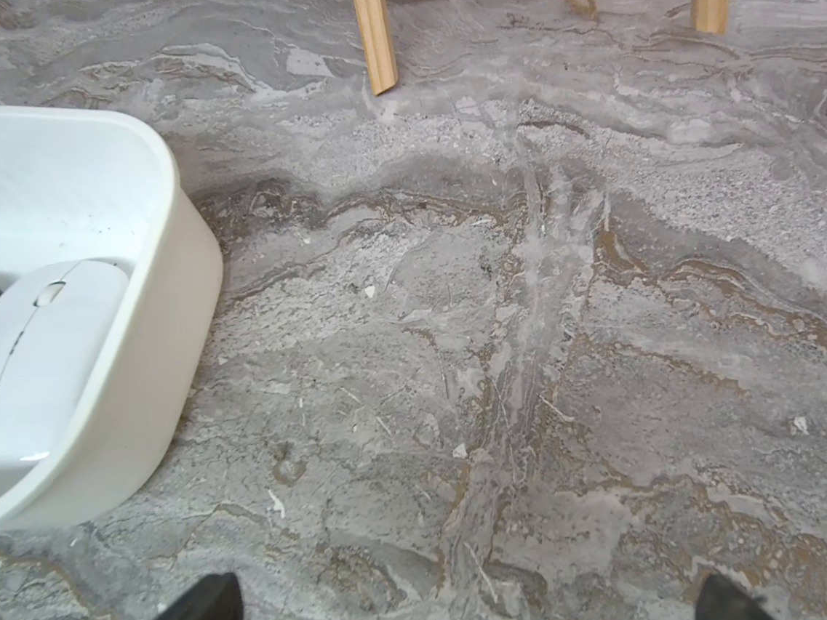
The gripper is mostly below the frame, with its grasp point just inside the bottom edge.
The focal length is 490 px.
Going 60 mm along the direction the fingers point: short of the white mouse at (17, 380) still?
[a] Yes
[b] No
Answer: [a] Yes
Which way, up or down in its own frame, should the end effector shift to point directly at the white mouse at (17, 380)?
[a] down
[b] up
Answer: [a] down
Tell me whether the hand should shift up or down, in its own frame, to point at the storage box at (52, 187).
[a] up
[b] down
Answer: [a] up
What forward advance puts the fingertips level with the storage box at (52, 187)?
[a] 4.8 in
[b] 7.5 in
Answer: [b] 7.5 in
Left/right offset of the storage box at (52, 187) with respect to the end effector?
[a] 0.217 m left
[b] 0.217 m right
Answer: [a] 0.217 m left
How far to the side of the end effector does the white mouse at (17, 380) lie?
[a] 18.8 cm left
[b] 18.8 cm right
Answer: [a] 18.8 cm left
